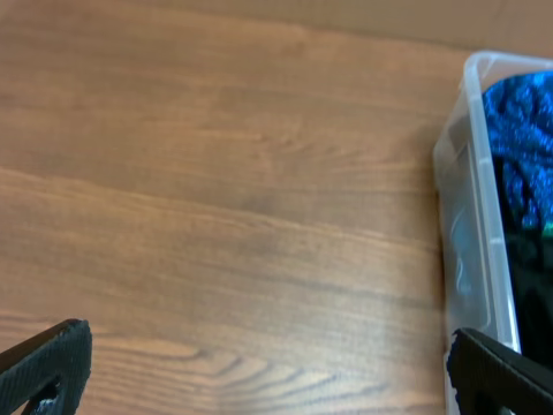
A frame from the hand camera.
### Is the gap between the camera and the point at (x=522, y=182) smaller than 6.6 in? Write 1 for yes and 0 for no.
0

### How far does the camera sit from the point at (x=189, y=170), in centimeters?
Around 47.6 cm

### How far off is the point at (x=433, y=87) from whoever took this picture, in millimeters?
Around 576 mm

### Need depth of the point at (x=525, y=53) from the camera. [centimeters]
Around 61.8 cm

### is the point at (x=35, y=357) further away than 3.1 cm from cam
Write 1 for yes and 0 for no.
1

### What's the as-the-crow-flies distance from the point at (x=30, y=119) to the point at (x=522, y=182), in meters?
Around 0.597 m

